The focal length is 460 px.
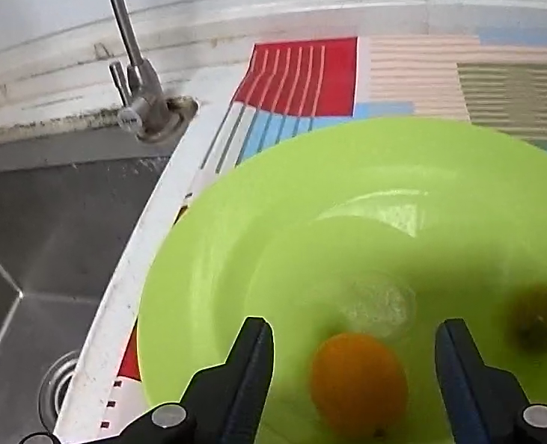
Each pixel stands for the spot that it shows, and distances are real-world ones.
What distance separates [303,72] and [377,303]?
0.714 feet

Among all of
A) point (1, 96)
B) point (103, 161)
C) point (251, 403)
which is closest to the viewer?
point (251, 403)

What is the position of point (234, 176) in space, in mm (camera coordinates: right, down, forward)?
(-21, -24, 241)

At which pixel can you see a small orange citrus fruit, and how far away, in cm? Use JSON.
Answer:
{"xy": [358, 384], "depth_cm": 13.7}

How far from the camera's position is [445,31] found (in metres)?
0.340

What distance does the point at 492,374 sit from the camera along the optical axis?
8.6 centimetres

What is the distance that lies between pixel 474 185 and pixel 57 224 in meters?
0.382

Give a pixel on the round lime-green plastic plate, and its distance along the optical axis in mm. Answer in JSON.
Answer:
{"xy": [285, 199], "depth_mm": 233}

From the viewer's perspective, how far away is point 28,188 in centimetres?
39.8

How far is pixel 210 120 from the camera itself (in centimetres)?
32.1

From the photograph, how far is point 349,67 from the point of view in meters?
0.336

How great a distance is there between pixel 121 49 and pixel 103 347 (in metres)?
0.314

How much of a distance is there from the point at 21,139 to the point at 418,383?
0.436 metres

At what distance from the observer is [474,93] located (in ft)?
0.952

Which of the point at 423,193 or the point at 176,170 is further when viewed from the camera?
the point at 176,170

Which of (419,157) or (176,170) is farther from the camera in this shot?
(176,170)

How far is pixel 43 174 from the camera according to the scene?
381 mm

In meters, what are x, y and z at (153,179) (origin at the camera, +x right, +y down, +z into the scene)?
(-0.095, -0.033, 0.353)

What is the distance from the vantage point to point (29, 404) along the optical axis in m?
0.434
